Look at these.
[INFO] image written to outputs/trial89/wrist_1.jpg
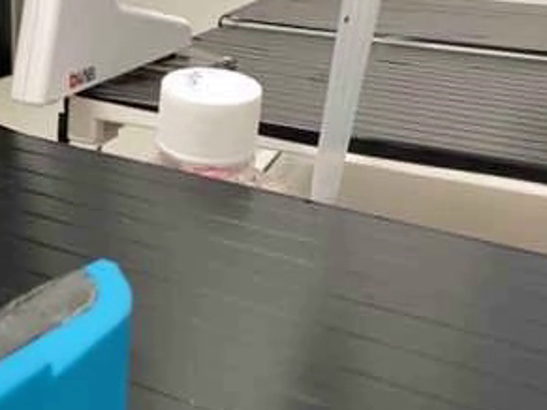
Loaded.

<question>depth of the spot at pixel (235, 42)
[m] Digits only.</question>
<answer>0.642</answer>
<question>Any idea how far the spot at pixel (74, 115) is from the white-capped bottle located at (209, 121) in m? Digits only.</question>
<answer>0.132</answer>
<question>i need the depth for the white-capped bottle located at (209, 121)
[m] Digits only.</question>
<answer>0.326</answer>
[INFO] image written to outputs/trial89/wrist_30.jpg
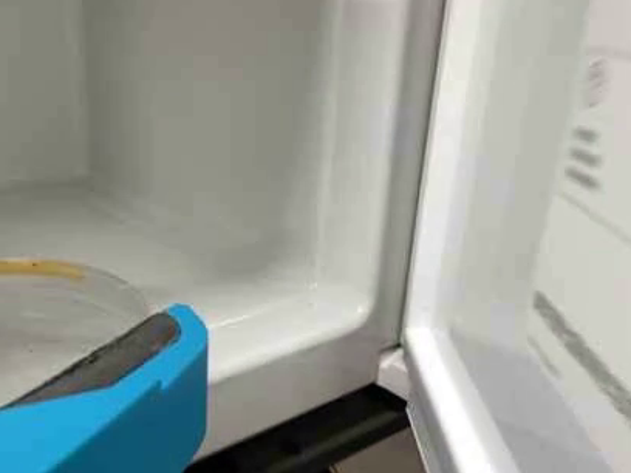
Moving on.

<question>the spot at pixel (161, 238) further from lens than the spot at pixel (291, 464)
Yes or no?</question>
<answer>Yes</answer>
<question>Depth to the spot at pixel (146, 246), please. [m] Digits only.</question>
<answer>0.371</answer>
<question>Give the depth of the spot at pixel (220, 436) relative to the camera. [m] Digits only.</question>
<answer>0.263</answer>
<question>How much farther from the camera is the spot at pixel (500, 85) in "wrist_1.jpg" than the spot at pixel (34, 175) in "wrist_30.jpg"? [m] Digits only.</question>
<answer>0.081</answer>
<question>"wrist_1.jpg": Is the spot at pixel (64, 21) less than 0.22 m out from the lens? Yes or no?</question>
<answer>No</answer>
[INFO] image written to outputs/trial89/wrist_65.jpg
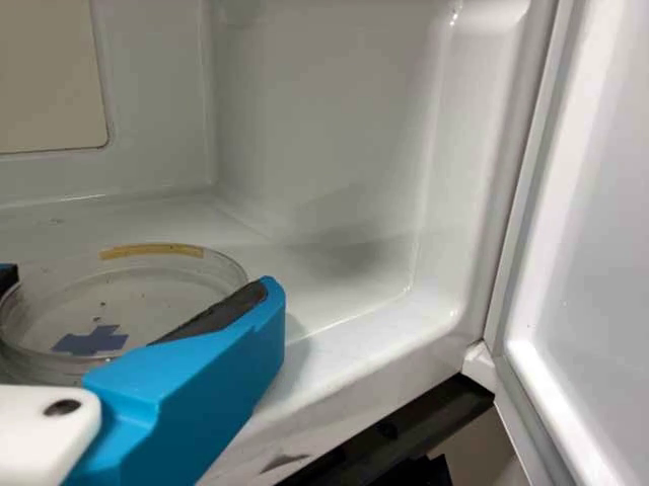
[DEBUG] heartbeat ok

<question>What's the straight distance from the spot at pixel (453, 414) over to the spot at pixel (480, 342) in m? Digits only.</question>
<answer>0.039</answer>
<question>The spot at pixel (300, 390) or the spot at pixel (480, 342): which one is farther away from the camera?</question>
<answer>spot at pixel (480, 342)</answer>
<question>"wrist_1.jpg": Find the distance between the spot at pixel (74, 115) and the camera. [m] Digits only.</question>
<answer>0.431</answer>
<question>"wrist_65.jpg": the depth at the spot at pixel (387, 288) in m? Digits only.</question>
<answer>0.254</answer>
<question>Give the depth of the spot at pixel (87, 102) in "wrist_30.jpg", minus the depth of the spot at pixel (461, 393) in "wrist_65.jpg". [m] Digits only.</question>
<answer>0.210</answer>
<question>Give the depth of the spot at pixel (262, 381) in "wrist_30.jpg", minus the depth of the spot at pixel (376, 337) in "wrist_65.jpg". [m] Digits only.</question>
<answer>0.054</answer>
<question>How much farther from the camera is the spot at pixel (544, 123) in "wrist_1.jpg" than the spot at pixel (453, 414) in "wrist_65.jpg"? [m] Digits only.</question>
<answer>0.213</answer>
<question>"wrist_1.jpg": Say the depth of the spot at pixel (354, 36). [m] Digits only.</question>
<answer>0.331</answer>
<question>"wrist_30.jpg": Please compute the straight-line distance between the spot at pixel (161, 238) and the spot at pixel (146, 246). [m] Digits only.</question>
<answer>0.013</answer>
